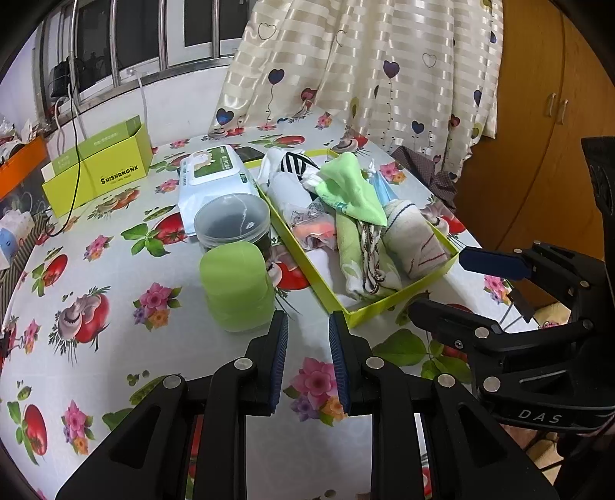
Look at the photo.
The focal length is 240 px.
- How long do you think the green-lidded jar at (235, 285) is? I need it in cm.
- 6.8cm
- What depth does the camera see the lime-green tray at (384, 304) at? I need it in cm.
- 18.9cm
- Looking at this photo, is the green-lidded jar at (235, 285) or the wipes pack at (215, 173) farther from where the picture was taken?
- the wipes pack
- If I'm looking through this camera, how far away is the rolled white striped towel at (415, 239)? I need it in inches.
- 8.0in
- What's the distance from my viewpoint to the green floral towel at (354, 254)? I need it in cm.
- 20.3cm
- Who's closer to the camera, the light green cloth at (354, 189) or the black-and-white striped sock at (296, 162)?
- the light green cloth
